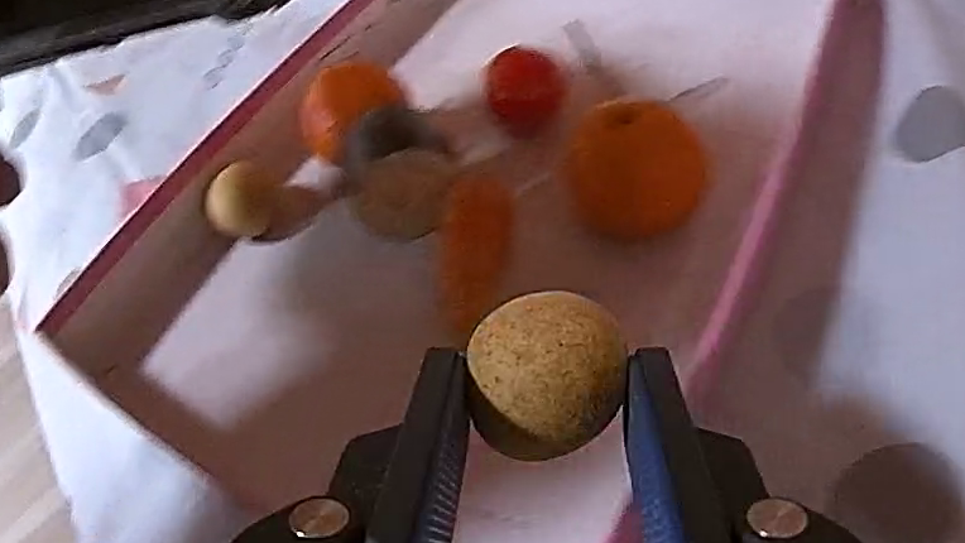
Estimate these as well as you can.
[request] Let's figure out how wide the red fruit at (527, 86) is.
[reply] 30 millimetres
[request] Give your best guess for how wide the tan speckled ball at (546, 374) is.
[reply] 24 millimetres
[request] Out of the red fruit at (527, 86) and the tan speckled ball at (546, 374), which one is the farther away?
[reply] the red fruit
